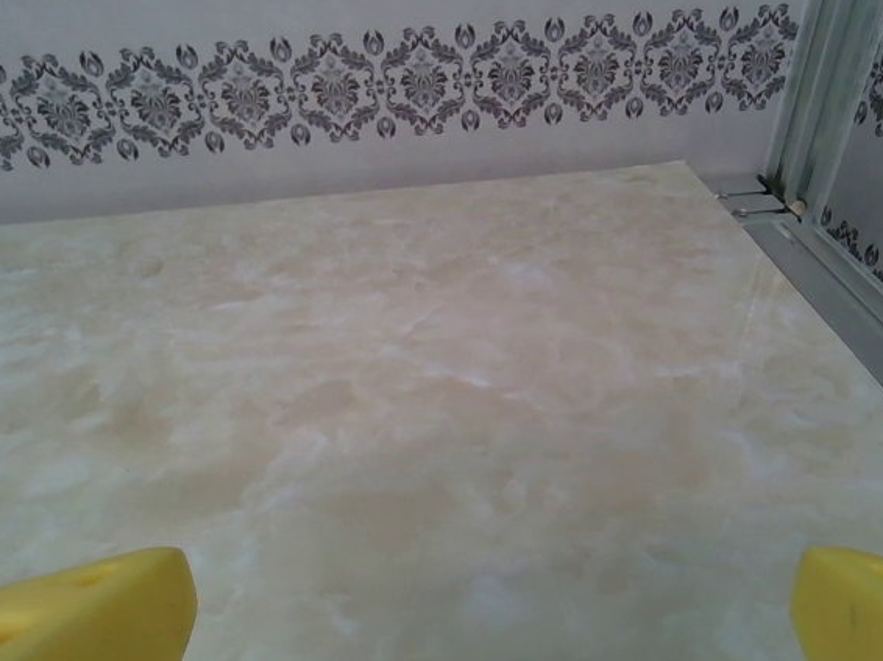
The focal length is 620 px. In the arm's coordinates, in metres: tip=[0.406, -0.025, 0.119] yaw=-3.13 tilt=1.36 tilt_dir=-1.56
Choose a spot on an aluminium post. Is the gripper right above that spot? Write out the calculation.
Aluminium post: at (827, 75)
Spot straight below the gripper: below the image
Error right in the image ≈ 0.220 m
Error up in the image ≈ 0.369 m
Image right, in the arm's axes = (cos(yaw), sin(yaw)) = (cos(-3.13), sin(-3.13)) = (-1.000, -0.012)
Image up, in the arm's axes = (-sin(yaw), cos(yaw)) = (0.012, -1.000)
Move = error right · image right + error up · image up = 0.220 · (-1.000, -0.012) + 0.369 · (0.012, -1.000) = (-0.216, -0.372) m
Target = tip + move = (0.406, -0.025) + (-0.216, -0.372) = (0.190, -0.397) m
Distance to move = √((-0.216)² + (-0.372)²) = 0.430 m
Lined up (within 0.02 m)? 0.430 ≥ 0.02, so no
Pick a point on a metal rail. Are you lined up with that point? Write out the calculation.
Metal rail: at (882, 325)
Spot straight below the gripper: below the image
Error right in the image ≈ 0.217 m
Error up in the image ≈ 0.223 m
Image right, in the arm's axes = (cos(yaw), sin(yaw)) = (cos(-3.13), sin(-3.13)) = (-1.000, -0.012)
Image up, in the arm's axes = (-sin(yaw), cos(yaw)) = (0.012, -1.000)
Move = error right · image right + error up · image up = 0.217 · (-1.000, -0.012) + 0.223 · (0.012, -1.000) = (-0.214, -0.226) m
Target = tip + move = (0.406, -0.025) + (-0.214, -0.226) = (0.192, -0.251) m
Distance to move = √((-0.214)² + (-0.226)²) = 0.311 m
Lined up (within 0.02 m)? 0.311 ≥ 0.02, so no
